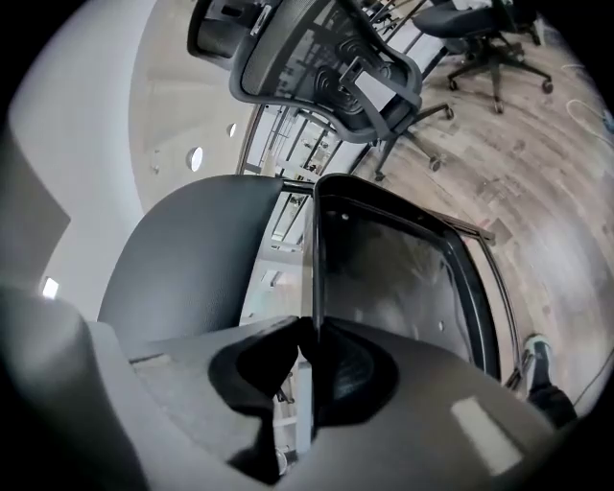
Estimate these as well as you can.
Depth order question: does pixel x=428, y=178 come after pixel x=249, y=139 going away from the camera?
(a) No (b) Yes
a
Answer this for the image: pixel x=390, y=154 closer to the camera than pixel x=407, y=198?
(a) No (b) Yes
a
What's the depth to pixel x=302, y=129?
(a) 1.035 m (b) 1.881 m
a
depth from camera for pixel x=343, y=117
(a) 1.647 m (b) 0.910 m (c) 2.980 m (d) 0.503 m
d
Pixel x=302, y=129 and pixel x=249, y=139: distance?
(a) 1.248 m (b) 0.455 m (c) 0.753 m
b
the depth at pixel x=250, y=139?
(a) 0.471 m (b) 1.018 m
b
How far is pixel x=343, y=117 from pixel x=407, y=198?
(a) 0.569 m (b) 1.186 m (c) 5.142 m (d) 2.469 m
a
